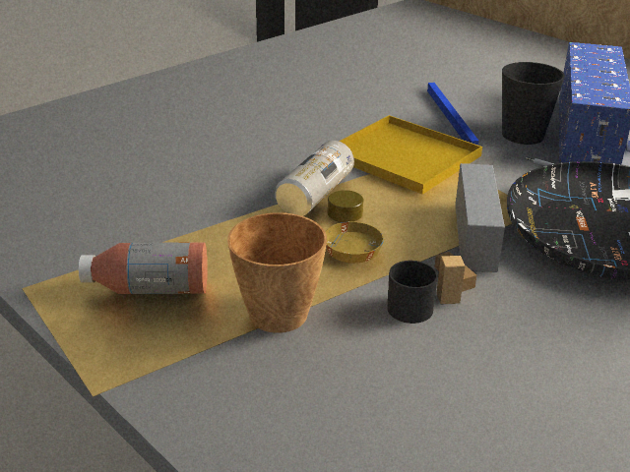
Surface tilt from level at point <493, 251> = 90°
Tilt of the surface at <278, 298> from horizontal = 79°
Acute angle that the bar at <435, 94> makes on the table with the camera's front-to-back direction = 10°
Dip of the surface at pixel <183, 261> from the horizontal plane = 40°
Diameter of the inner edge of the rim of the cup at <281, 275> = 9.4 cm
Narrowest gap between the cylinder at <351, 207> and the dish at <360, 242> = 2.3 cm
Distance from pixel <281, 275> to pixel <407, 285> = 17.3 cm
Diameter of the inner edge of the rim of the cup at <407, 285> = 4.7 cm
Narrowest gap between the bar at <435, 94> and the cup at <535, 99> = 5.2 cm
